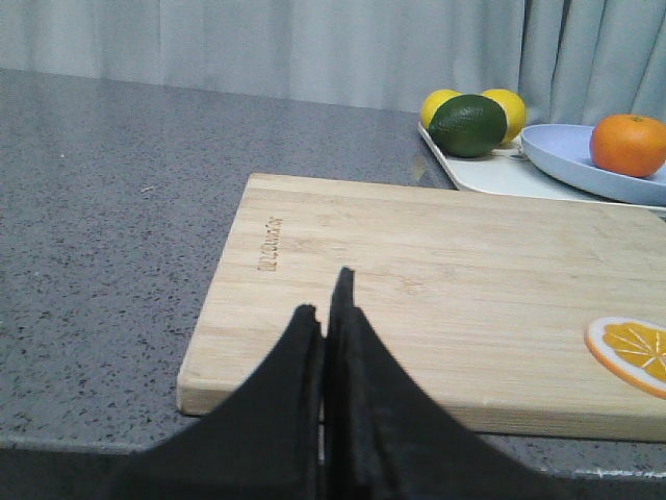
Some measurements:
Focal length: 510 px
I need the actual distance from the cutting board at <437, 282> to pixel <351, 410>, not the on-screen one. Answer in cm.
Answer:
Around 20.4 cm.
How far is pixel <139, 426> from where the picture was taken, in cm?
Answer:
Around 19.1 cm.
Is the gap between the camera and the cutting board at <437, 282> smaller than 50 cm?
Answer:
Yes.
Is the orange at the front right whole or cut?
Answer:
It is cut, with its flat inner face showing.
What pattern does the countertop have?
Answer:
It is dark grey with small light speckles.
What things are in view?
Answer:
There is a wooden board, an orange slice, a white board, a plate with an orange fruit, a dark green fruit and yellow fruits on a counter, with a dark gripper in front.
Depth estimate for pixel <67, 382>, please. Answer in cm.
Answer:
Around 20.7 cm.
